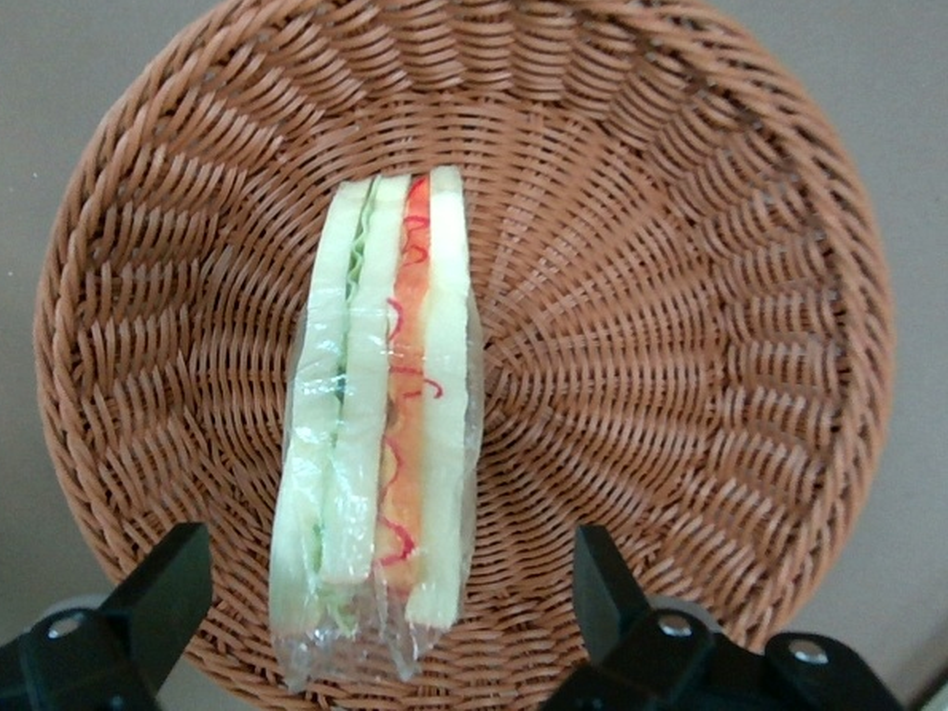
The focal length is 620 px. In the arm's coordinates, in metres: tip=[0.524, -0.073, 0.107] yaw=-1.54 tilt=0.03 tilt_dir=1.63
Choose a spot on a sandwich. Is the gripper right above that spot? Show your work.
Sandwich: pixel (383, 408)
Spot straight below the gripper: (396, 534)
Error right in the image ≈ -0.002 m
Error up in the image ≈ 0.034 m
Image right, in the arm's axes = (cos(yaw), sin(yaw)) = (cos(-1.54), sin(-1.54)) = (0.031, -1.000)
Image up, in the arm's axes = (-sin(yaw), cos(yaw)) = (1.000, 0.031)
Move = error right · image right + error up · image up = -0.002 · (0.031, -1.000) + 0.034 · (1.000, 0.031) = (0.034, 0.003) m
Goal = tip + move = (0.524, -0.073) + (0.034, 0.003) = (0.558, -0.070) m
Length of the move = √(0.034² + 0.003²) = 0.034 m
Lined up (within 0.02 m)? 0.034 ≥ 0.02, so no
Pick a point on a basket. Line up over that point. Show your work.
Basket: pixel (693, 346)
Spot straight below the gripper: (396, 534)
Error right in the image ≈ 0.111 m
Error up in the image ≈ 0.033 m
Image right, in the arm's axes = (cos(yaw), sin(yaw)) = (cos(-1.54), sin(-1.54)) = (0.031, -1.000)
Image up, in the arm's axes = (-sin(yaw), cos(yaw)) = (1.000, 0.031)
Move = error right · image right + error up · image up = 0.111 · (0.031, -1.000) + 0.033 · (1.000, 0.031) = (0.036, -0.110) m
Goal = tip + move = (0.524, -0.073) + (0.036, -0.110) = (0.560, -0.183) m
Length of the move = √(0.036² + (-0.110)²) = 0.116 m
Lined up before the move (within 0.02 m)? 0.116 ≥ 0.02, so no
